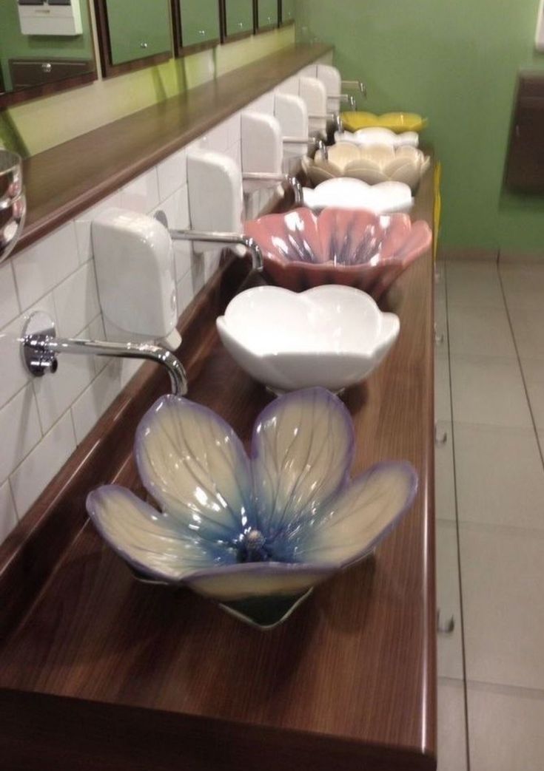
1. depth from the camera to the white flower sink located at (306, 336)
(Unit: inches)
82.5 in
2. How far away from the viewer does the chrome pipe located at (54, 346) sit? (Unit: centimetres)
156.9 cm
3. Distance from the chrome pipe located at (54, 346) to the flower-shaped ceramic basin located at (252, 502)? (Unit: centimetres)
37.3 cm
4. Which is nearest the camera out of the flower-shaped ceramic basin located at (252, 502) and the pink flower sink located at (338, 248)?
the flower-shaped ceramic basin
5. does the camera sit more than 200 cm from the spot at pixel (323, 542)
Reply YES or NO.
NO
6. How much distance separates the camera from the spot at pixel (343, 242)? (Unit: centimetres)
243.5 cm
